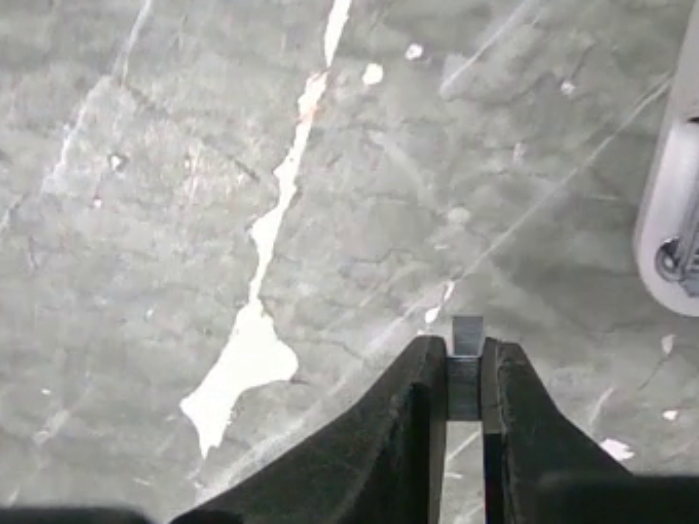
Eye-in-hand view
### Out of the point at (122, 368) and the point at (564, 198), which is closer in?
point at (564, 198)

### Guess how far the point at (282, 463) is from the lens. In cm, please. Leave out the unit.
9.6

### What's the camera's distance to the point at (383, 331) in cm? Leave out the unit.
18.7

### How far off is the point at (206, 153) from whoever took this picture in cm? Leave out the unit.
17.6

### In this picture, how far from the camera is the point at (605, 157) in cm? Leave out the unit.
16.6

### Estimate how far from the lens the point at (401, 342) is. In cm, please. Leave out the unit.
18.7

